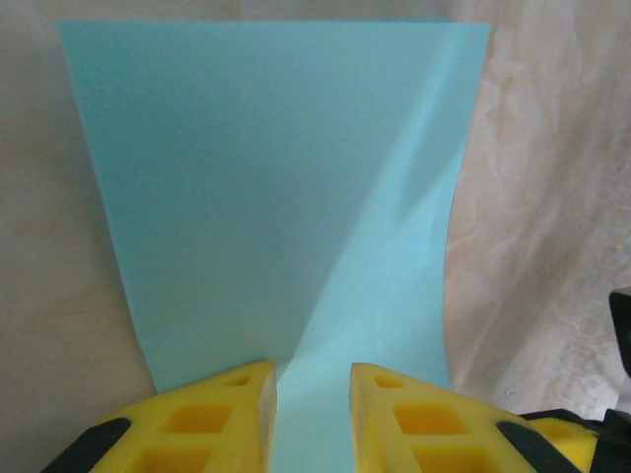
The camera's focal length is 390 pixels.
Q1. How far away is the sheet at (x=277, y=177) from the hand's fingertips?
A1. Around 4.9 cm to the sheet at (x=277, y=177).

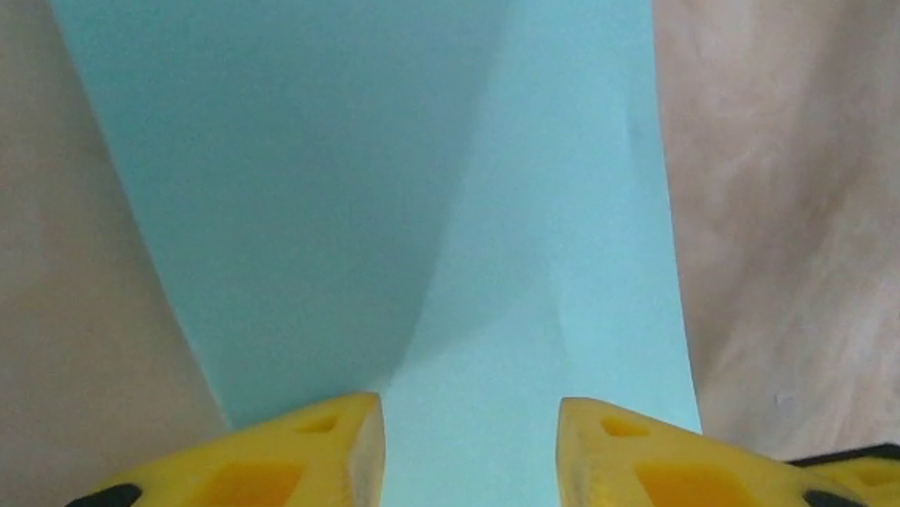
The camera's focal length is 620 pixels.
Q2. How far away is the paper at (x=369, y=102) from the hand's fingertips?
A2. Around 5.2 cm to the paper at (x=369, y=102).

